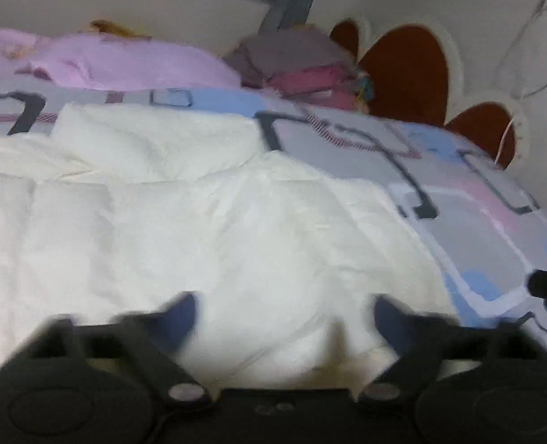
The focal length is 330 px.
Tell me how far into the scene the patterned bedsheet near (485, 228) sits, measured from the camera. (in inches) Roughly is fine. 19 in
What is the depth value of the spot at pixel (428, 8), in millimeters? 1255 mm
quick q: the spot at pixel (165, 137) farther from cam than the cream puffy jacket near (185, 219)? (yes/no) yes
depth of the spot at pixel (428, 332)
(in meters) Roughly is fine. 0.09 m
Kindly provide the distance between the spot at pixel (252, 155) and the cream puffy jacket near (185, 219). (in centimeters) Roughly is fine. 11 cm
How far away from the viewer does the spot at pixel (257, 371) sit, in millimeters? 177 mm
